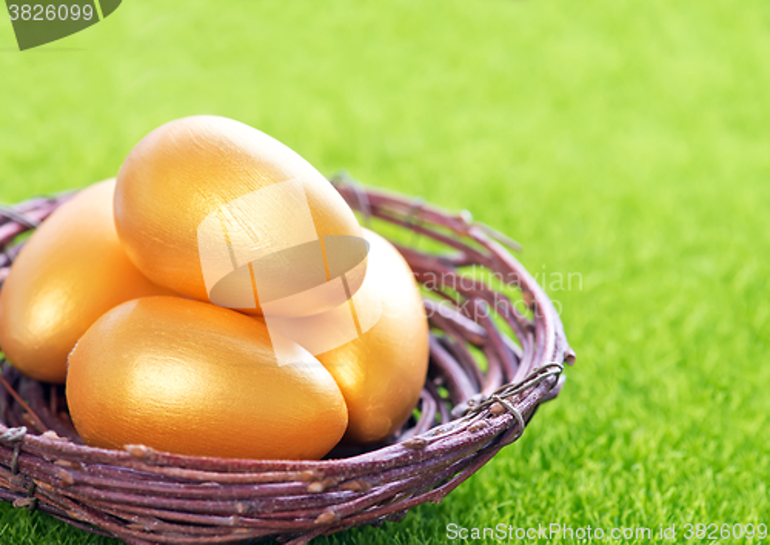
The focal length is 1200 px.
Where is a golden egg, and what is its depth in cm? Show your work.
Position in the image: (199, 387)
Edge pixels: (70, 359), (347, 414)
Span in the image = sqrt((347 - 70)**2 + (414 - 359)**2) = 282 px
True span ~ 5.6 cm
Depth = focal length * true span / span in the image = 1200 * 5.6 / 282 = 23.8 cm
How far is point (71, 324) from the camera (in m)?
0.26
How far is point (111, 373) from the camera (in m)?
0.24
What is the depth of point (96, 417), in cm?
23.8
